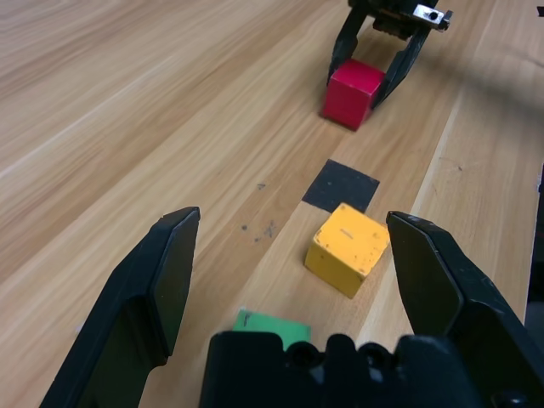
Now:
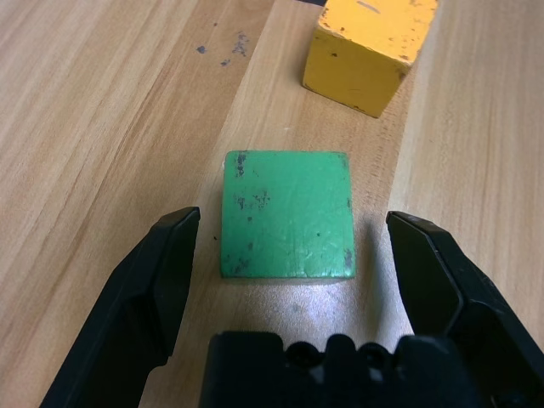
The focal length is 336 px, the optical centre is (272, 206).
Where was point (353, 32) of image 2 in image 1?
[333, 248]
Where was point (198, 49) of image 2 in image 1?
[242, 227]
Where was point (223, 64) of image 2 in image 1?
[256, 240]
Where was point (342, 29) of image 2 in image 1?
[327, 245]
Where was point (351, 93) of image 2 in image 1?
[333, 280]
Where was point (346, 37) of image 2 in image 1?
[328, 251]
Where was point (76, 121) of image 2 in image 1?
hidden
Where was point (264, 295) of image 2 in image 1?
out of view
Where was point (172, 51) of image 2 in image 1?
[226, 225]
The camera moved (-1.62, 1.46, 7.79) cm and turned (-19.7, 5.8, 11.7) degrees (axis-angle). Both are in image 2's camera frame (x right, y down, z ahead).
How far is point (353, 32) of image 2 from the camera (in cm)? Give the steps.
Same point in image 1: (333, 248)
Lens distortion: small
With the camera's turn undone = (333, 248) rotated by (19.7, -5.8, -11.7) degrees = (295, 122)
Disparity in y = 122 - 32 = 90 px
Pixels from centre = 122 - 206 = -84 px
Depth = (focal length · move down - pixels from centre · move ahead) / disparity = (336 · 1.46 - (-84) · 7.79) / 90 = (490.56 - (-654.36)) / 90 = 1144.92 / 90 = 12.7 cm
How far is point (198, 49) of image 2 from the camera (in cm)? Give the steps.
Same point in image 1: (242, 227)
Lens distortion: small
With the camera's turn undone = (242, 227) rotated by (19.7, -5.8, -11.7) degrees = (198, 119)
Disparity in y = 119 - 49 = 70 px
Pixels from centre = 119 - 206 = -87 px
Depth = (focal length · move down - pixels from centre · move ahead) / disparity = (336 · 1.46 - (-87) · 7.79) / 70 = (490.56 - (-677.73)) / 70 = 1168.29 / 70 = 16.7 cm
